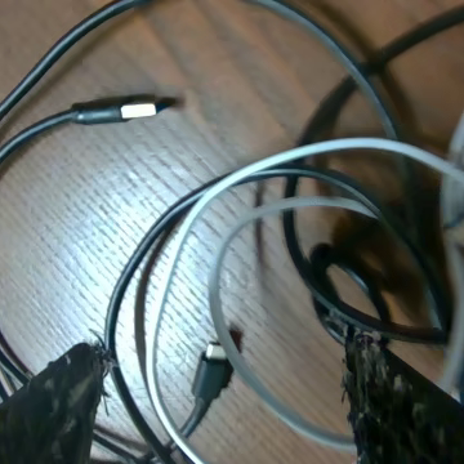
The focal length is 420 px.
**Question:** I need to point straight at the small plug at 108,110. How much left/right, how much up/down?
**Answer:** Approximately 3.9 cm left and 4.7 cm up.

**Question:** how far ahead along the gripper direction is the small plug at 108,110
**Answer:** Looks like 8.6 cm.

